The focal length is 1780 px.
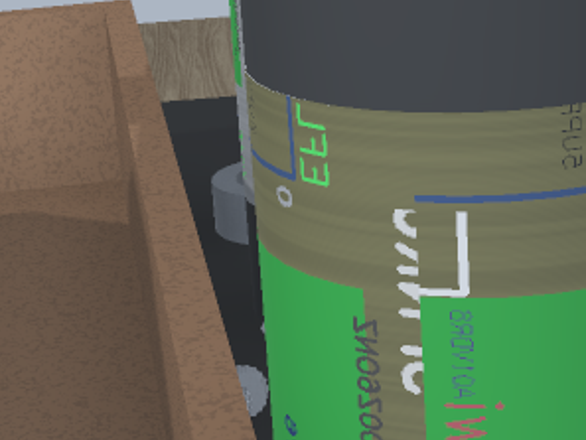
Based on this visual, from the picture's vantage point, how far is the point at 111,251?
2.123 feet

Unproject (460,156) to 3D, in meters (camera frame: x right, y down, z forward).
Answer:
(0.023, -0.009, 0.250)

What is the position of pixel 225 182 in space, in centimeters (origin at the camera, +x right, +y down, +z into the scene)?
(-2.5, -1.4, 66.3)

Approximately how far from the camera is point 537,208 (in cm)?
25.2

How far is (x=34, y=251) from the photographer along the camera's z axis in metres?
0.65

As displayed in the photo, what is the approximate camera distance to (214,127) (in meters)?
0.81

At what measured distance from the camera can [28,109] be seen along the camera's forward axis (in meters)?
0.72

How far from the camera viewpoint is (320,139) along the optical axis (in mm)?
260

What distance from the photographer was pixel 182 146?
30.73 inches

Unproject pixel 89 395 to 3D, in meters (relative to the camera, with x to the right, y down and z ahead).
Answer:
(-0.060, 0.052, 0.527)

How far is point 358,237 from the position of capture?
10.26 inches

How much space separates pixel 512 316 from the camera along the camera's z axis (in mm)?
257
